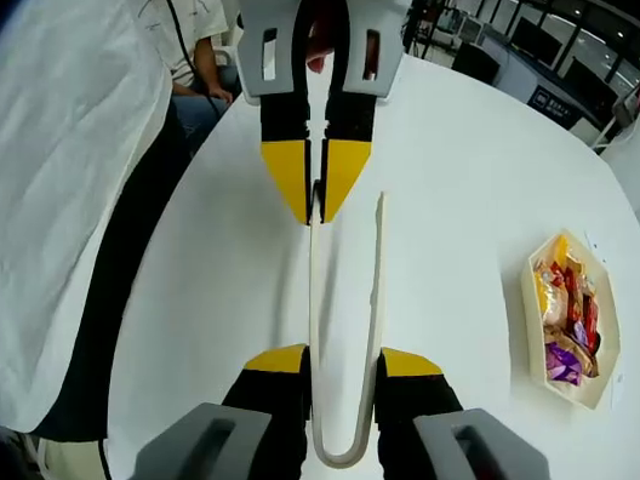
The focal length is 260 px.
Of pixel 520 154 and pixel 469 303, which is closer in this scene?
pixel 469 303

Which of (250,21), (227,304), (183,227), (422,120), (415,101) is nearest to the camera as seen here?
(250,21)

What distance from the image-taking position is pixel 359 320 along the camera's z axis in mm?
173

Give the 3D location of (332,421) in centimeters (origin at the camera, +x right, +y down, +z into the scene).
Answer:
(0.6, 11.8, 13.6)

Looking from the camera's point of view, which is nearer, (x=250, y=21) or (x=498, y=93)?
(x=250, y=21)

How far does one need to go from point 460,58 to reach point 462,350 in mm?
2855

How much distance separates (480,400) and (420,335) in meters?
0.080

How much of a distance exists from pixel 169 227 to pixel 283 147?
149 millimetres

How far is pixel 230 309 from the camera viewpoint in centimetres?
17.0

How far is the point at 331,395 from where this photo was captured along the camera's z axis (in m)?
0.146

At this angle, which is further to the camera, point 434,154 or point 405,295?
point 434,154

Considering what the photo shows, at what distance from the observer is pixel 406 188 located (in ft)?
0.785

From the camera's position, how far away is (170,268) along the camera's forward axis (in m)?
0.180

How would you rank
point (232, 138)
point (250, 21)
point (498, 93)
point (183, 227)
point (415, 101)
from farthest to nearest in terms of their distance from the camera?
1. point (498, 93)
2. point (415, 101)
3. point (232, 138)
4. point (183, 227)
5. point (250, 21)

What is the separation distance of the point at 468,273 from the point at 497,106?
460 millimetres

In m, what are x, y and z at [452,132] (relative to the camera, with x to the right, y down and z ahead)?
(0.187, -0.153, 0.306)

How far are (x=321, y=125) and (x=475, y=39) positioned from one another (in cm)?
469.1

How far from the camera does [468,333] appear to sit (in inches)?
6.66

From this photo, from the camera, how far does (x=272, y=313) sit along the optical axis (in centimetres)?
17.2

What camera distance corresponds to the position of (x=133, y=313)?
0.518 ft

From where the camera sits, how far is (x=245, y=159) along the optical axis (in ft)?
0.797

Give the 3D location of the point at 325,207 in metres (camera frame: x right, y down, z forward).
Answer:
(0.003, -0.016, 0.130)

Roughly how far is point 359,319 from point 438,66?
0.613m
